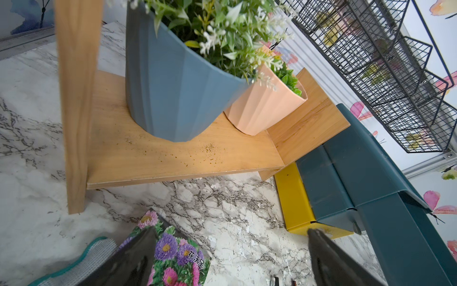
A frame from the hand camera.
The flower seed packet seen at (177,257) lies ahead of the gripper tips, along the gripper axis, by 5.8 centimeters.
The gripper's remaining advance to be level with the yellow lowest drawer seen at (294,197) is 21.6 centimeters.
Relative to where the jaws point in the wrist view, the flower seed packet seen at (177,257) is 12.0 centimeters down.
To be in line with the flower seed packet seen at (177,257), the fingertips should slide 6.6 centimeters left.
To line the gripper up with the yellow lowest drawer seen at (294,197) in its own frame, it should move 14.6 centimeters right and 17.8 centimeters down.
